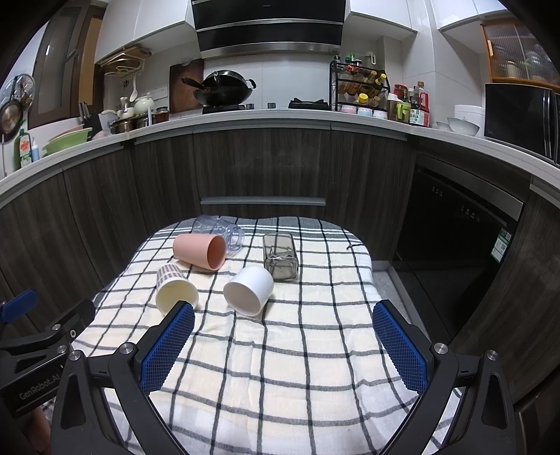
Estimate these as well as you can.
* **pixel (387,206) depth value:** 95 cm
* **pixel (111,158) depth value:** 70 cm
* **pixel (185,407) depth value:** 19 cm
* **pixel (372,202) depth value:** 95 cm
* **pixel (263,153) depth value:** 86 cm
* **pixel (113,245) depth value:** 79 cm
